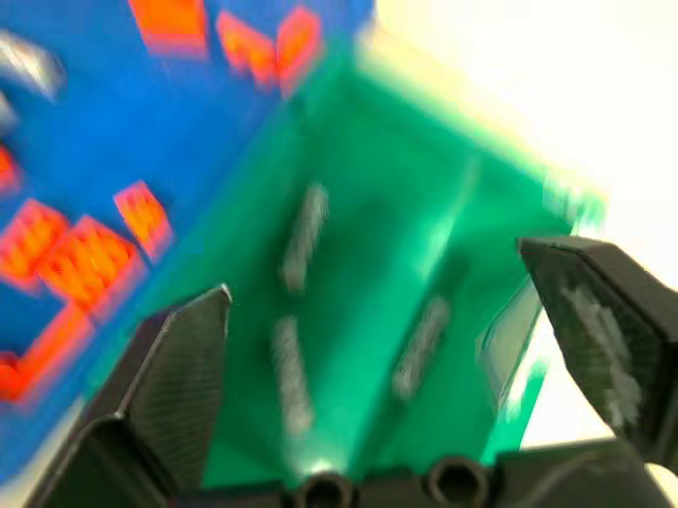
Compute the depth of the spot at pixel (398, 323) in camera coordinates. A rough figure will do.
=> 22 cm
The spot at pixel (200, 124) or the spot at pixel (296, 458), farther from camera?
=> the spot at pixel (200, 124)
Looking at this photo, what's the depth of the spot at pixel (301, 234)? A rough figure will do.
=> 21 cm
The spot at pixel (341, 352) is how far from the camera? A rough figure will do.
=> 21 cm
